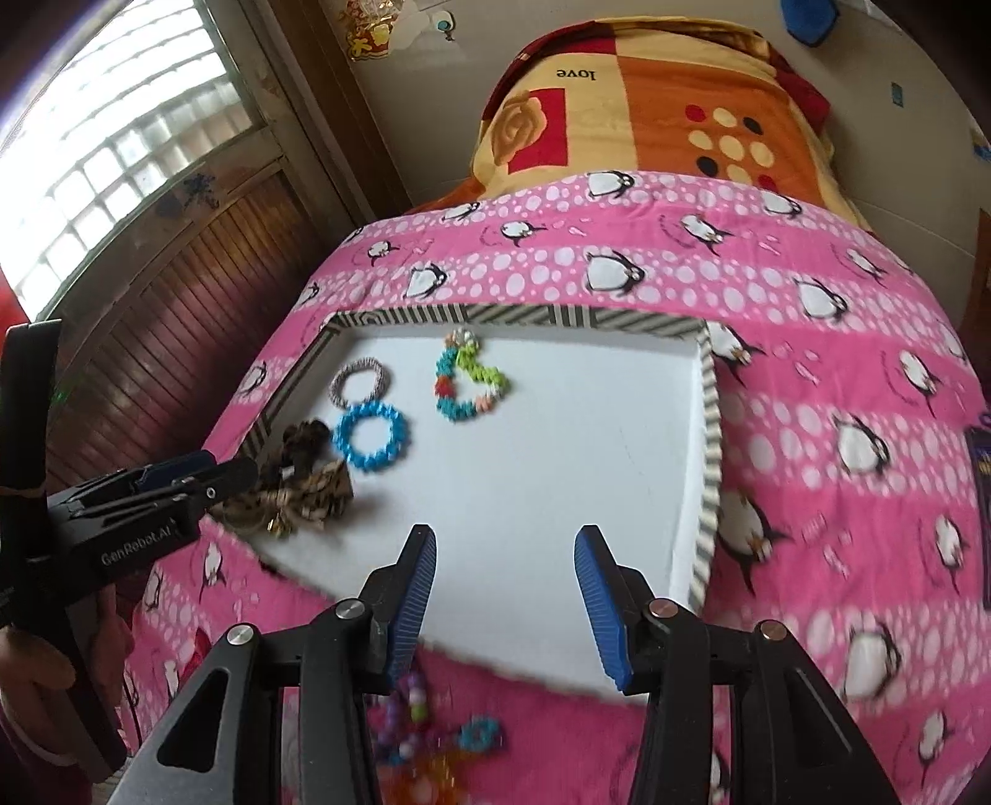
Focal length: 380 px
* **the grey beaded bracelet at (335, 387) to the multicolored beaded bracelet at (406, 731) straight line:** 27.4 cm.
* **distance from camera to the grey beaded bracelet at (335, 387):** 31.5 cm.
